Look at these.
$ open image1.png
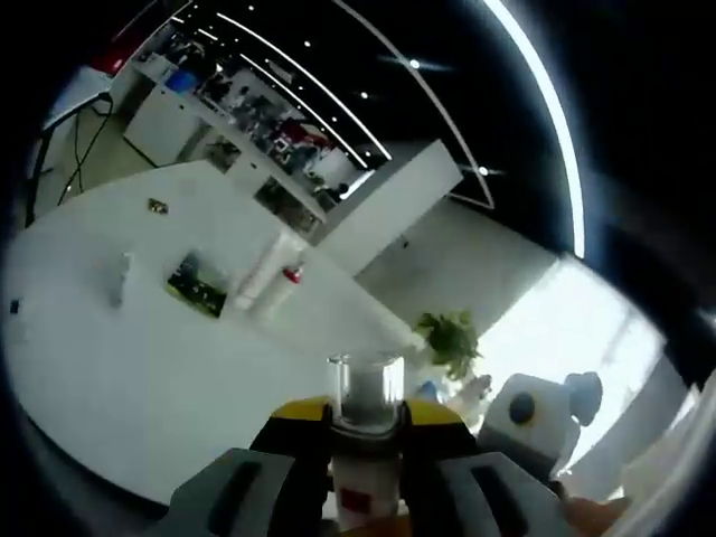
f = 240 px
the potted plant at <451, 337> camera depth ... 3 feet
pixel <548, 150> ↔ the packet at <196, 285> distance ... 9 feet
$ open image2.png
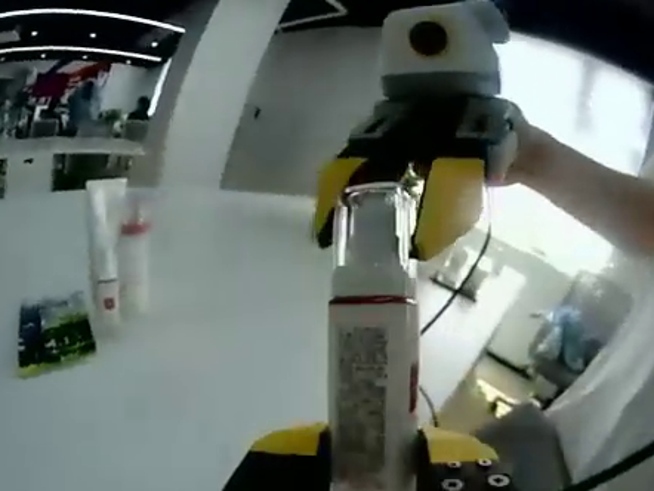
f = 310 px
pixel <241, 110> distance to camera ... 9 feet
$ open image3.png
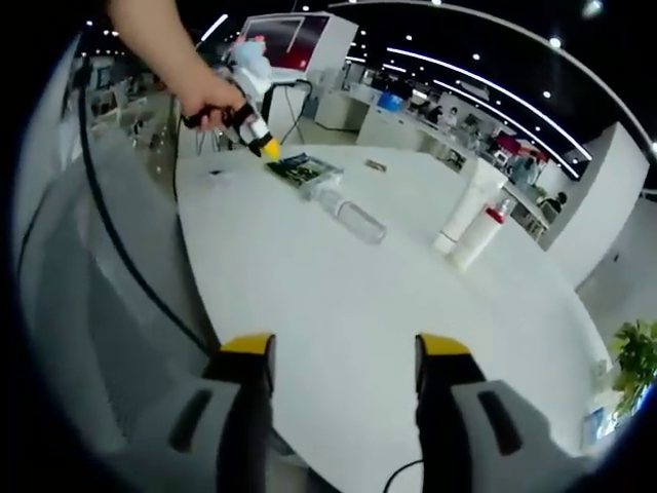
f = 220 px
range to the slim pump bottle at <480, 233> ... 1 foot
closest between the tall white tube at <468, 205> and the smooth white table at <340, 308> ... the smooth white table
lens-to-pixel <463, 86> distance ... 12 feet
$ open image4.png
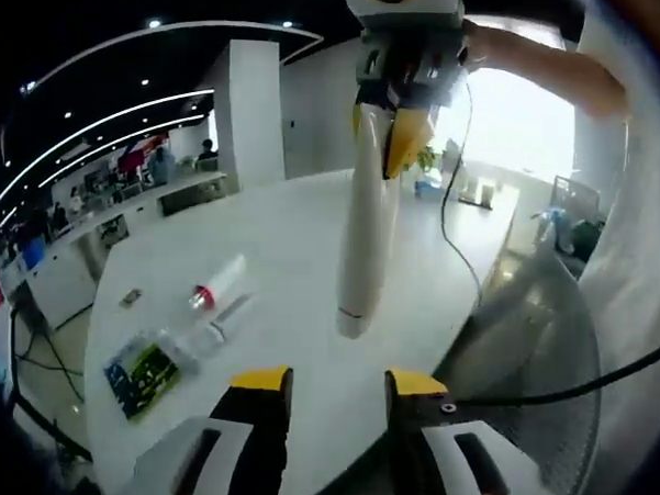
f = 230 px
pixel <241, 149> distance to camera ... 8 feet
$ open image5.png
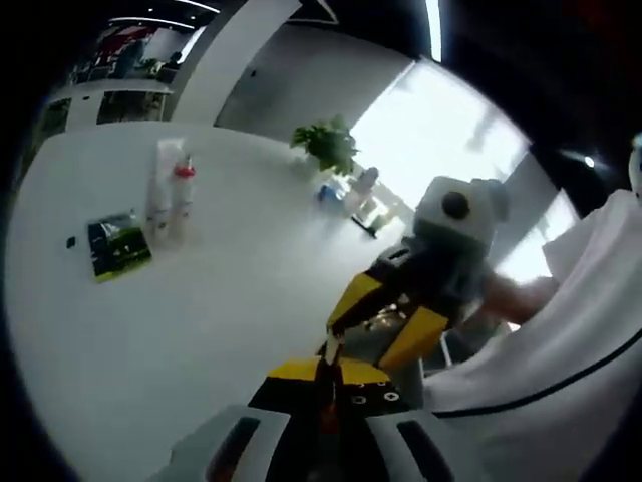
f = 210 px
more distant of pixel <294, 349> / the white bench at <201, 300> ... pixel <294, 349>
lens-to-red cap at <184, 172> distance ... 1 foot
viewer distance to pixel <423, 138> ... 6 feet
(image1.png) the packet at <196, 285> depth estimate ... 1 foot
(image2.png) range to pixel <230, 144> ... 9 feet
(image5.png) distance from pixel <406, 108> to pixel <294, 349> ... 8 feet
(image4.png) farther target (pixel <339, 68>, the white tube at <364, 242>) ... pixel <339, 68>
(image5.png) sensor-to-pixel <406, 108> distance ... 6 feet
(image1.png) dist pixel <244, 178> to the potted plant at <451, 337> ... 7 feet
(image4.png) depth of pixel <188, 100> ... 12 feet
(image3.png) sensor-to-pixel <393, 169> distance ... 2 feet
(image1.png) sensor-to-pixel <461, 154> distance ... 9 feet
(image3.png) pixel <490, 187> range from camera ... 1 foot
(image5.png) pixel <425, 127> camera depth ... 6 feet
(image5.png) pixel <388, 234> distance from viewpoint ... 4 feet
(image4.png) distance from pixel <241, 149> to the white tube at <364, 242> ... 9 feet
